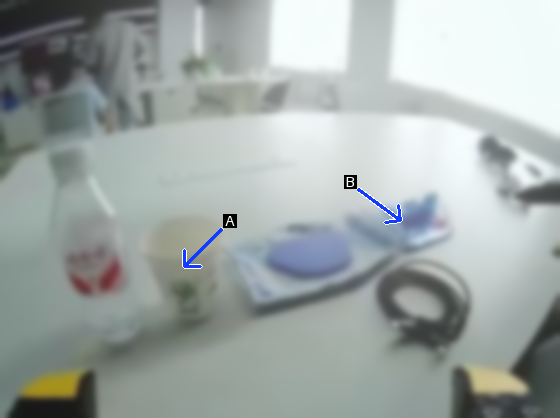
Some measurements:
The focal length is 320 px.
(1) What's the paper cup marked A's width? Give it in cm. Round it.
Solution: Approximately 6 cm
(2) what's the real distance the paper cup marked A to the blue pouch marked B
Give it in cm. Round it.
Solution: Approximately 32 cm
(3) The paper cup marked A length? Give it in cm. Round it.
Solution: Approximately 9 cm
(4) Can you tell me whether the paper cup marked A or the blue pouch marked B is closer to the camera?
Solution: The paper cup
